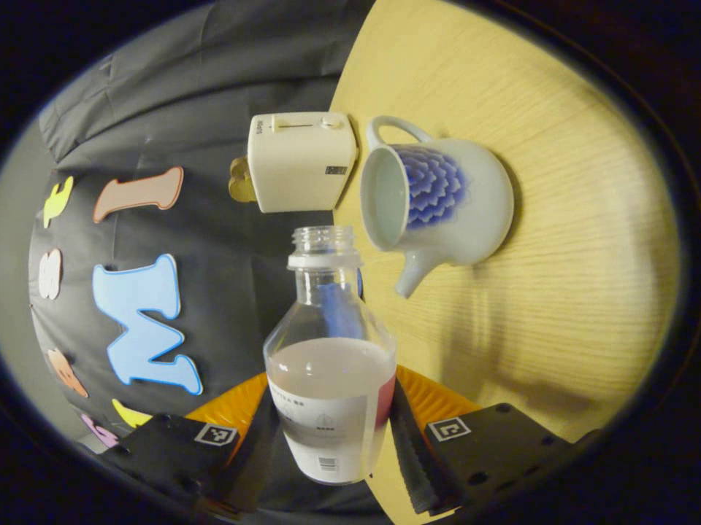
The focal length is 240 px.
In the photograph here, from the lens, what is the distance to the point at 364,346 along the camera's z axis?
90 mm

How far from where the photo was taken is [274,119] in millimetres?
319

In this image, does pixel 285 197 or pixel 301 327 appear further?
pixel 285 197

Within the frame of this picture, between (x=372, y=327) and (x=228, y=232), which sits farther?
(x=228, y=232)

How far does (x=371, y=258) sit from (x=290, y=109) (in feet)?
2.04

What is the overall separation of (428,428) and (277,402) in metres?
0.07

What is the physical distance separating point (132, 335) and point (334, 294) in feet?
1.98

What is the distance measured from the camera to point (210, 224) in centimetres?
46.1

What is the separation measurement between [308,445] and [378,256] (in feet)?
0.89

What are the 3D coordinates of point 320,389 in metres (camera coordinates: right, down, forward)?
(-0.011, 0.057, 0.079)

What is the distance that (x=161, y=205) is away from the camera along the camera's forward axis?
42.7 cm

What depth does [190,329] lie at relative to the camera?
0.41 m

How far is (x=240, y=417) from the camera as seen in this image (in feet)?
0.23

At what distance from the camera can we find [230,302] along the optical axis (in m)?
0.45

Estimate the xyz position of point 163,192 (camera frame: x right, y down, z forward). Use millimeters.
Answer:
(-474, -213, 433)

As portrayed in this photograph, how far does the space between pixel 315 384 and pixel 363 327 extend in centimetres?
3.4

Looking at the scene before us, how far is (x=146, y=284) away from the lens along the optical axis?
1.275 feet

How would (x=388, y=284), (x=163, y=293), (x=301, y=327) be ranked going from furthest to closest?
(x=163, y=293) > (x=388, y=284) > (x=301, y=327)

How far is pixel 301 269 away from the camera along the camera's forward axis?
9.5cm

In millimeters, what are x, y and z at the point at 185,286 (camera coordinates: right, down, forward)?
(-362, 60, 421)

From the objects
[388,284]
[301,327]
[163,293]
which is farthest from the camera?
[163,293]

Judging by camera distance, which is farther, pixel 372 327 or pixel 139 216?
pixel 139 216

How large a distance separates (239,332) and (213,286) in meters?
0.13
